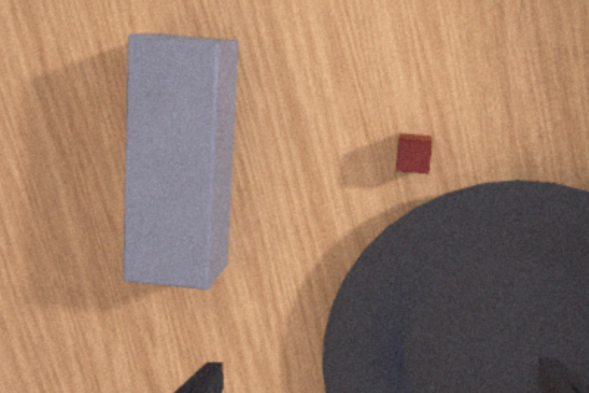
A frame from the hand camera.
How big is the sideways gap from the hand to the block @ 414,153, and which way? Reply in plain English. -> 2.0 centimeters right, more or less.
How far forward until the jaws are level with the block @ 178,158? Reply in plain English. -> It's 20.0 centimeters.
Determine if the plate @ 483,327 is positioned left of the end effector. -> No
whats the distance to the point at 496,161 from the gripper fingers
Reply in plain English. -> roughly 24.1 centimeters
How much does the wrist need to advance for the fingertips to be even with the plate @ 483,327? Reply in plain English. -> 22.9 centimeters in the pointing direction.
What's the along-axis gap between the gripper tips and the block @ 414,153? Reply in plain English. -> 21.5 centimeters more.
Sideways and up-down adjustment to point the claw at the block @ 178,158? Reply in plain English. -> 10.1 centimeters left and 0.6 centimeters up, then it's aligned.
